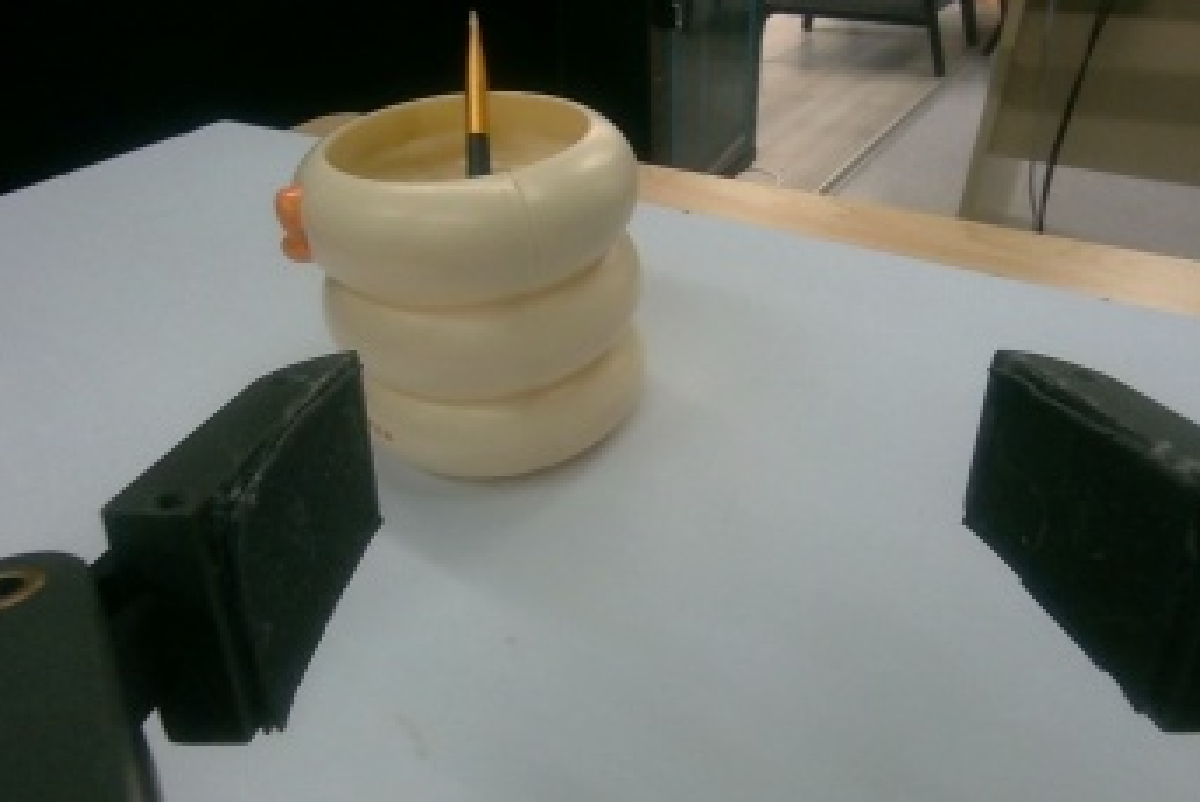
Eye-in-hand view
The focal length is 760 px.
Question: Does the cream holder surpass 7 centimetres in width? Return a boolean.
Answer: true

Question: What depth does the camera see the pencil at? No need to be exact. Tell me briefly.
Answer: The camera is separated from the pencil by 24 centimetres.

Question: Give the 3D distance separating the cream holder at column 481, row 267 and the pencil at column 477, row 117. No need to be exact. Use a full sentence.
Answer: The cream holder at column 481, row 267 and the pencil at column 477, row 117 are 7 centimetres apart.

Question: Need depth of the cream holder from the camera. No need to be exact. Use a full sentence.
Answer: From where the picture was taken, the cream holder is about 20 centimetres away.

